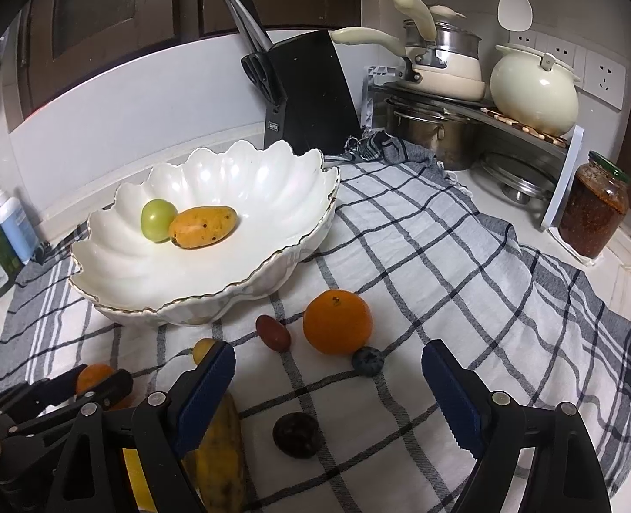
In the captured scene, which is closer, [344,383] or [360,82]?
[344,383]

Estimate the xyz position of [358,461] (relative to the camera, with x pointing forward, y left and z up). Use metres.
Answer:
(0.124, -0.024, -0.121)

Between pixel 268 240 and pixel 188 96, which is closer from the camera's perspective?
pixel 268 240

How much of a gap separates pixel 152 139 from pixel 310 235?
1.331 ft

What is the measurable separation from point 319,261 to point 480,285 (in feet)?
0.52

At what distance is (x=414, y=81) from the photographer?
14.34 inches

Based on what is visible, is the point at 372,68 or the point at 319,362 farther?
the point at 372,68

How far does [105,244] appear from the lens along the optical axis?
0.772 ft

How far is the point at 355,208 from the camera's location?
1.067 ft

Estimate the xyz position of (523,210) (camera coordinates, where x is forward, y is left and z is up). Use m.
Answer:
(0.336, -0.336, 0.079)

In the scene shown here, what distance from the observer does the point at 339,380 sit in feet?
0.55

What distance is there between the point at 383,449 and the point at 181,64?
0.56m

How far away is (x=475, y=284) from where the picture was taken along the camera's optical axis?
222 millimetres

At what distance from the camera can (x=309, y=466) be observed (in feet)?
0.40

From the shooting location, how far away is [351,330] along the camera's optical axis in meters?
0.17

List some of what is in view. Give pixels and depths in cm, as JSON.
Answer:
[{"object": "dark round fruit", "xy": [296, 434], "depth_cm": 12.4}, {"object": "small red fruit", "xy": [273, 332], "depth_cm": 18.2}, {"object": "blueberry", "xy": [367, 361], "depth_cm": 16.4}]

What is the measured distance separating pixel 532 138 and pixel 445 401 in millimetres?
357

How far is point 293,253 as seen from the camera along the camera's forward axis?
17.1 cm
